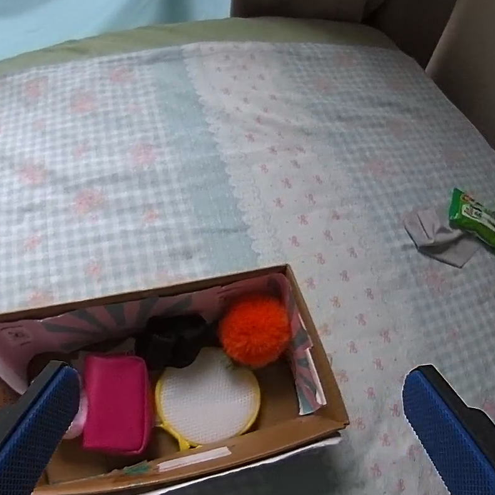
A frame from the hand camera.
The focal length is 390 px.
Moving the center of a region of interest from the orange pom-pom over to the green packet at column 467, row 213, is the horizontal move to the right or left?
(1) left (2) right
(2)

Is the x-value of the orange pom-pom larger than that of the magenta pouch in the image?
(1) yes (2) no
(1)

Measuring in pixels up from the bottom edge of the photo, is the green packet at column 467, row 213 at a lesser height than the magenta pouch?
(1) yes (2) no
(2)

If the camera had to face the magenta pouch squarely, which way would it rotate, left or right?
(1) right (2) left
(2)

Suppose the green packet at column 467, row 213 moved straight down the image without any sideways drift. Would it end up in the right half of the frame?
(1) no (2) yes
(2)

